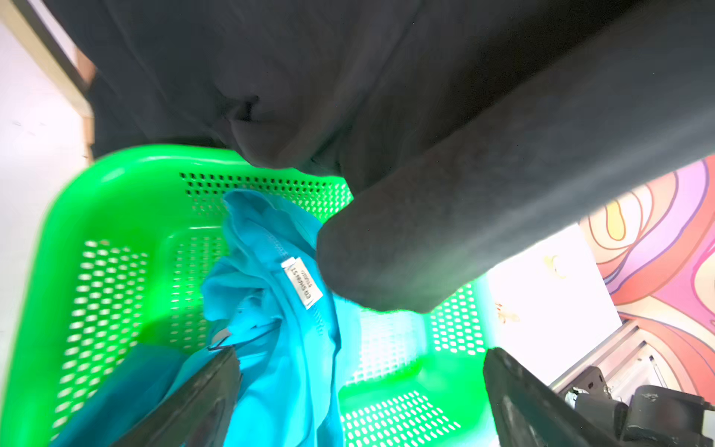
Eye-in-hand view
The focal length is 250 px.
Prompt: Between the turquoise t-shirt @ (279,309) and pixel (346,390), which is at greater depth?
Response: pixel (346,390)

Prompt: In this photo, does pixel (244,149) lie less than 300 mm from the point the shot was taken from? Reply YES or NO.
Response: YES

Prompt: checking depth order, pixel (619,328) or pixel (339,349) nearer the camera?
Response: pixel (339,349)

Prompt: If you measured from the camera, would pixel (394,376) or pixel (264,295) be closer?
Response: pixel (264,295)

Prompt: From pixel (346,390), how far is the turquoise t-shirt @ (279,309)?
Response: approx. 161 mm

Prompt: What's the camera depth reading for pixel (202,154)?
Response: approx. 206 mm

